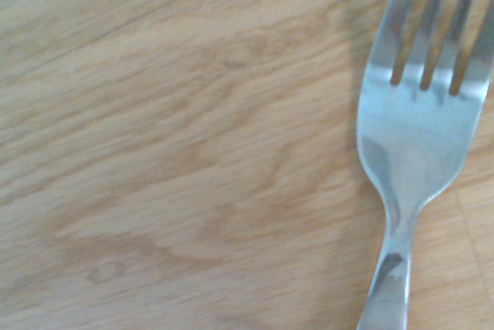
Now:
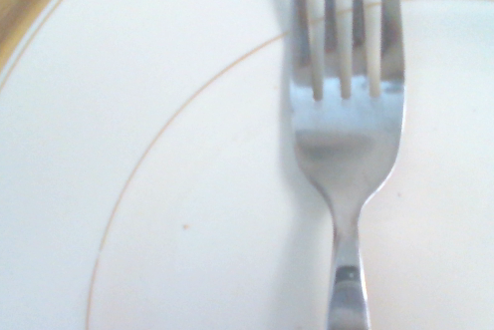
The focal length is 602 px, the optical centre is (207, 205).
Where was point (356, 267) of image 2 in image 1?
moved
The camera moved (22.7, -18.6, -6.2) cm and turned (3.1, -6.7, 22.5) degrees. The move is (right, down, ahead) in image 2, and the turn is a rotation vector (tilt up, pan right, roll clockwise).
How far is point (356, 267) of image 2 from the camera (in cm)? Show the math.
In image 1: it moved, so can't triangulate
Estimated depth ≈ 14.7 cm
